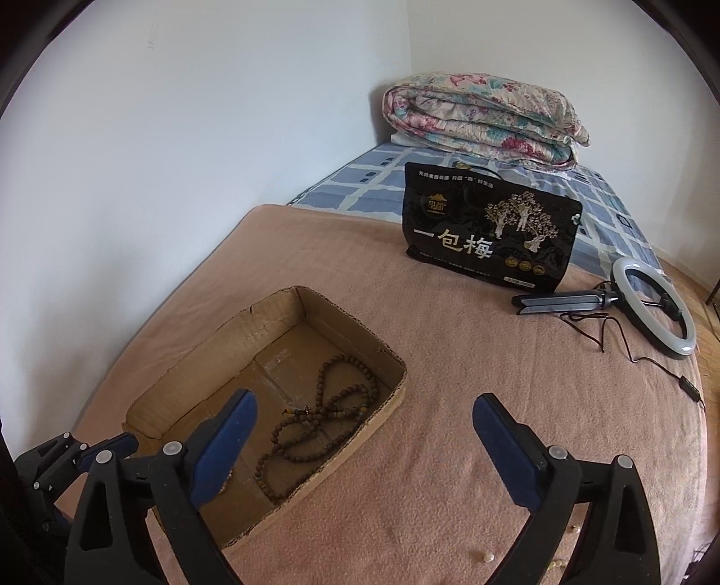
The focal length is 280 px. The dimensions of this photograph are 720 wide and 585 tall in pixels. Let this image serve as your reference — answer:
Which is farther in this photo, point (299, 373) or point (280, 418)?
point (299, 373)

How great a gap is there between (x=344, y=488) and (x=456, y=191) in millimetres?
353

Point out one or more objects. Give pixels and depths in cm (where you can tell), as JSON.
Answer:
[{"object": "stand", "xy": [653, 306]}, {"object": "brown beads", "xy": [315, 419], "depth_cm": 25.0}]

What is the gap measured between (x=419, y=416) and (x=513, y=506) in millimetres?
135

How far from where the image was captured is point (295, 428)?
247 millimetres

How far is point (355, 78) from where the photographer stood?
0.66 meters

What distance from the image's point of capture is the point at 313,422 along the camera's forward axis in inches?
9.77

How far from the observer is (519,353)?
11.39 inches

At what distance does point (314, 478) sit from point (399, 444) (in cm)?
9.5

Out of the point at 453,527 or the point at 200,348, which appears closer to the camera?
the point at 453,527

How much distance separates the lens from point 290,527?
0.613 feet

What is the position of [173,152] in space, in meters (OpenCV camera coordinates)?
(-0.313, -0.266, 0.323)

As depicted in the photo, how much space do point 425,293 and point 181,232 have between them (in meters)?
0.42

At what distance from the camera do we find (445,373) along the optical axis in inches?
11.18

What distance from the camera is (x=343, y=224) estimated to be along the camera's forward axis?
0.48m

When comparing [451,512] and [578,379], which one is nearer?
[451,512]

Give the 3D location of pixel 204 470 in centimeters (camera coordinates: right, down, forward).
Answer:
(-4.7, 4.7, 6.3)

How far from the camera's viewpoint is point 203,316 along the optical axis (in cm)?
36.4
